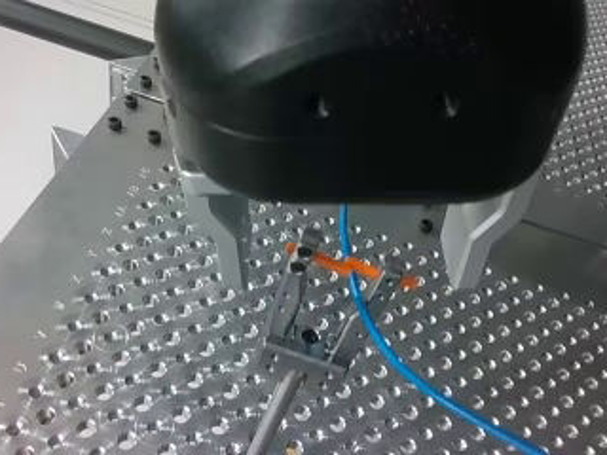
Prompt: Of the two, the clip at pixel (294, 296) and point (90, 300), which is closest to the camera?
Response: The clip at pixel (294, 296).

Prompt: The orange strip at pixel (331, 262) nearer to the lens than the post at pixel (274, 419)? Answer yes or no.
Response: Yes.

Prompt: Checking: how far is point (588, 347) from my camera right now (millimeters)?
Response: 388 mm.

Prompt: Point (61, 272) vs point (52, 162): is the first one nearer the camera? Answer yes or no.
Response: Yes.

